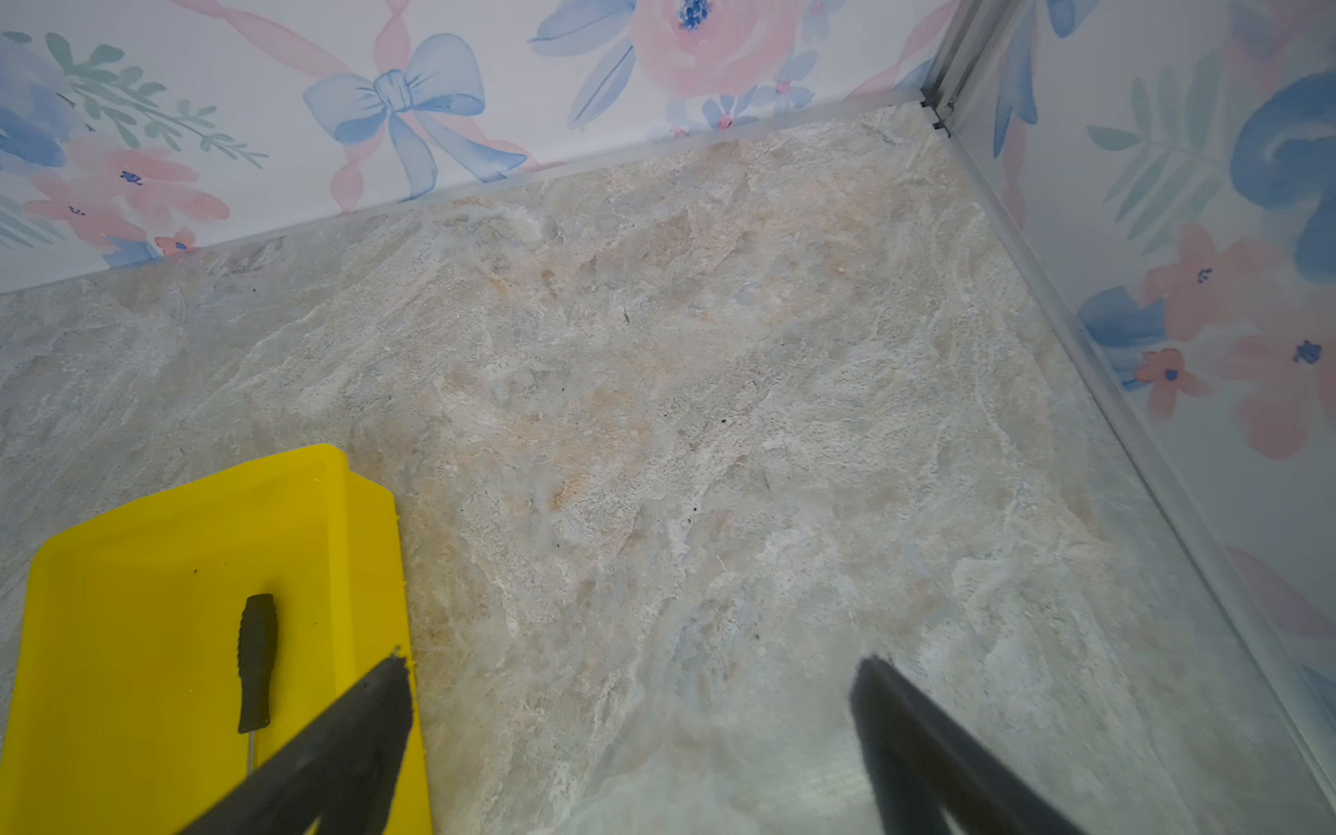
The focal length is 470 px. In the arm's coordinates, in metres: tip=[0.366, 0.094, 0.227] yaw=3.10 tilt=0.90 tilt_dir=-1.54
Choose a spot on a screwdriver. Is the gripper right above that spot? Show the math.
Screwdriver: pixel (256, 662)
Going straight down, the gripper lands at: (662, 656)
Error right in the image ≈ -0.249 m
Error up in the image ≈ 0.000 m
Image right, in the arm's axes = (cos(yaw), sin(yaw)) = (cos(3.10), sin(3.10)) = (-0.999, 0.042)
Image up, in the arm's axes = (-sin(yaw), cos(yaw)) = (-0.042, -0.999)
Move = error right * image right + error up * image up = -0.249 * (-0.999, 0.042) + 0.000 * (-0.042, -0.999) = (0.249, -0.010) m
Target = tip + move = (0.366, 0.094) + (0.249, -0.010) = (0.615, 0.084) m
Length of the move = sqrt(0.249^2 + (-0.010)^2) = 0.249 m
Lined up (within 0.02 m)? 0.249 >= 0.02, so no
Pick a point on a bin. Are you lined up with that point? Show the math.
Bin: pixel (181, 498)
Going straight down, the gripper lands at: (662, 656)
Error right in the image ≈ -0.274 m
Error up in the image ≈ 0.082 m
Image right, in the arm's axes = (cos(yaw), sin(yaw)) = (cos(3.10), sin(3.10)) = (-0.999, 0.042)
Image up, in the arm's axes = (-sin(yaw), cos(yaw)) = (-0.042, -0.999)
Move = error right * image right + error up * image up = -0.274 * (-0.999, 0.042) + 0.082 * (-0.042, -0.999) = (0.270, -0.093) m
Target = tip + move = (0.366, 0.094) + (0.270, -0.093) = (0.636, 0.001) m
Length of the move = sqrt(0.270^2 + (-0.093)^2) = 0.286 m
Lined up (within 0.02 m)? 0.286 >= 0.02, so no
